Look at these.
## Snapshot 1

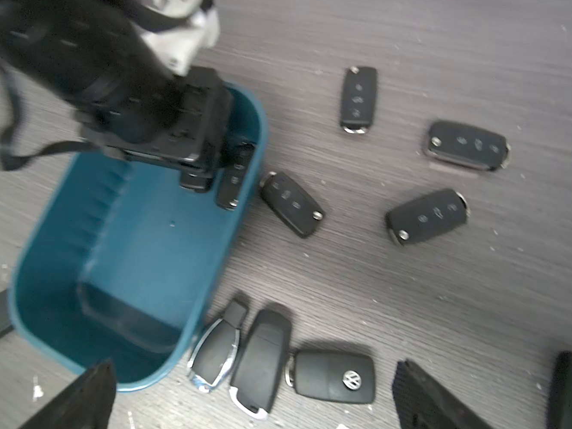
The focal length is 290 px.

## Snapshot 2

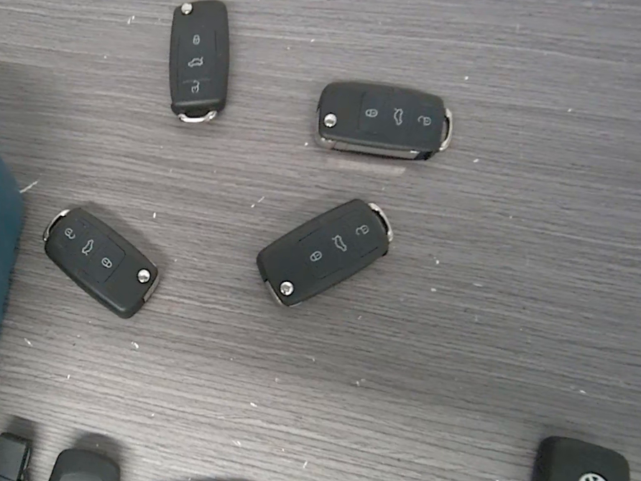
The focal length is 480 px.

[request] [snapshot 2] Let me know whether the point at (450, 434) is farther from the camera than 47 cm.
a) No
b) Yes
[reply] a
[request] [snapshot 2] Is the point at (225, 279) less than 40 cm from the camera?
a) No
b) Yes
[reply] b
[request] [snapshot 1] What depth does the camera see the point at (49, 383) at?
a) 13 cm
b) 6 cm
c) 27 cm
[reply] c
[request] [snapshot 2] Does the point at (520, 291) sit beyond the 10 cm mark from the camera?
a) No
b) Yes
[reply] b
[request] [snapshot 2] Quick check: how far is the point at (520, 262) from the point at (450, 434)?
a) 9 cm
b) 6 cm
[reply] a
